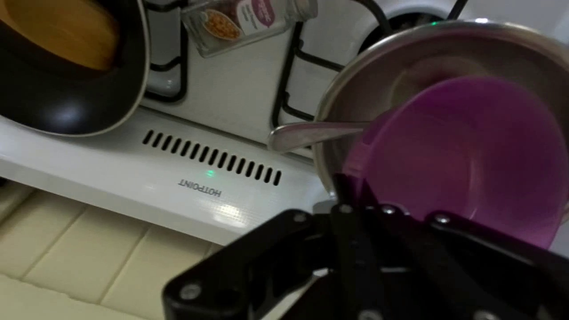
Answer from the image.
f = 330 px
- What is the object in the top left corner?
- It is a black pan with a wooden utensil in it.
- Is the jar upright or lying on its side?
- Lying on its side
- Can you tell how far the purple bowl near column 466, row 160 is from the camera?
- 192 mm
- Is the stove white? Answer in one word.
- Yes
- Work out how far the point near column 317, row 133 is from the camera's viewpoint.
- 180 mm
